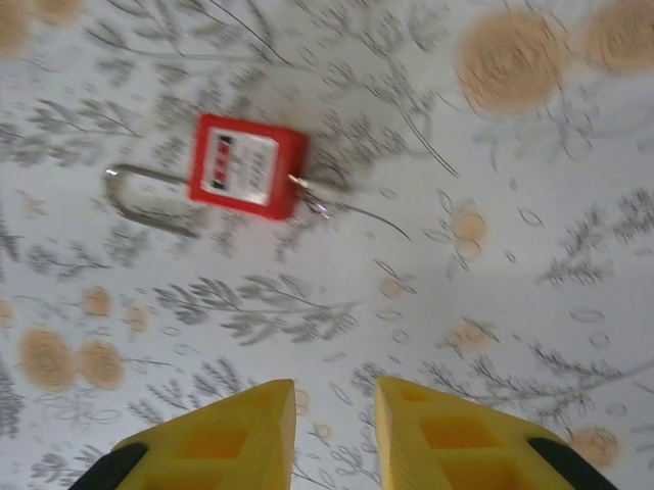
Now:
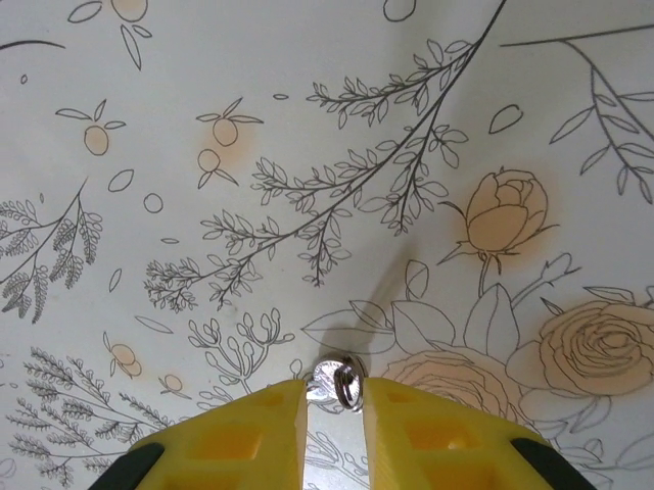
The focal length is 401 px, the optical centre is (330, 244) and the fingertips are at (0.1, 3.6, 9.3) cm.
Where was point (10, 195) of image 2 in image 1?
[299, 274]
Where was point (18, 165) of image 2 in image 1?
[321, 266]
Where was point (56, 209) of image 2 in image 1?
[327, 301]
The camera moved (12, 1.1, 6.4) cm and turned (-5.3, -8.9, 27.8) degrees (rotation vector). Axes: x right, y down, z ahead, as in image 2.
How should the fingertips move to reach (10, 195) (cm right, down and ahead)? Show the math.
In image 1: (299, 274)
Lens distortion: small
With the camera's turn undone = (299, 274) rotated by (5.3, 8.9, -27.8) degrees = (368, 234)
Disparity in x = 368 - 10 = 358 px
Pixels from centre = 368 - 330 = 38 px
Depth = (focal length * move right - pixels from centre * move ahead) / disparity = (401 * 12 - 38 * 6.4) / 358 = (4812 - 243.2) / 358 = 4568.8 / 358 = 12.8 cm
Right of the camera: about -10.4 cm
Down from the camera: about -1.6 cm
From the fingertips = (right, down, depth) - fingertips = (-10.4, -1.6, 12.8) - (0.1, 3.6, 9.3) = (-10.5, -5.2, 3.5) cm
Is that point where the fingertips would close? no
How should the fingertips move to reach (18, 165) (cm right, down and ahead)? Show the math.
In image 1: (321, 266)
Lens distortion: small
With the camera's turn undone = (321, 266) rotated by (5.3, 8.9, -27.8) degrees = (384, 217)
Disparity in x = 384 - 18 = 366 px
Pixels from centre = 384 - 330 = 54 px
Depth = (focal length * move right - pixels from centre * move ahead) / disparity = (401 * 12 - 54 * 6.4) / 366 = (4812 - 345.6) / 366 = 4466.4 / 366 = 12.2 cm
Right of the camera = (x - centre x) * depth / focal length = (18 - 330) * 12.2 / 401 = -9.5 cm
Down from the camera = (y - centre y) * depth / focal length = (165 - 244) * 12.2 / 401 = -2.4 cm
From the fingertips = (right, down, depth) - fingertips = (-9.5, -2.4, 12.2) - (0.1, 3.6, 9.3) = (-9.6, -6.0, 2.9) cm
Is that point where the fingertips would close? no
